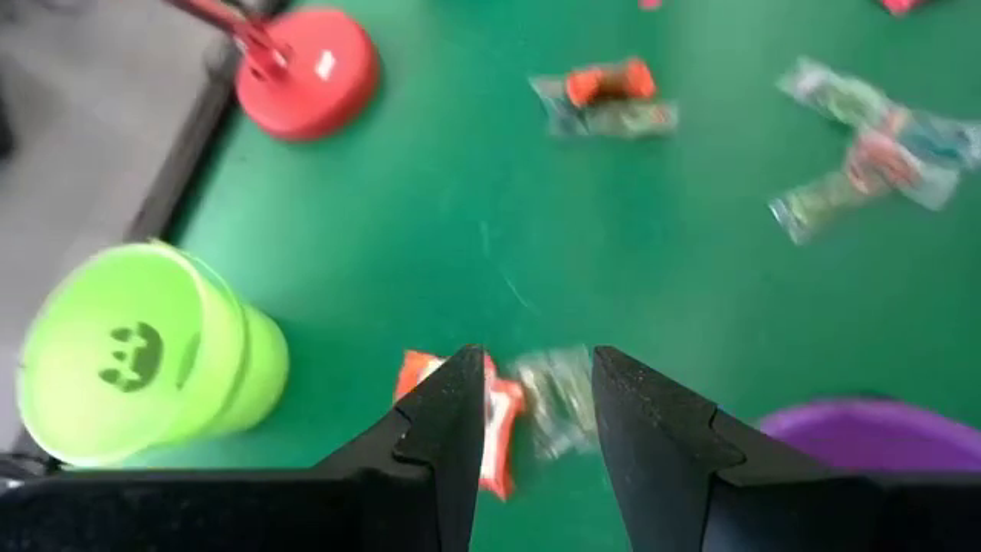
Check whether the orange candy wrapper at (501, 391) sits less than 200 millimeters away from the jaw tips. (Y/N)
N.
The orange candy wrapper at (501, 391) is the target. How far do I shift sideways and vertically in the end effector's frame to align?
Left 6 millimeters, then down 148 millimeters.
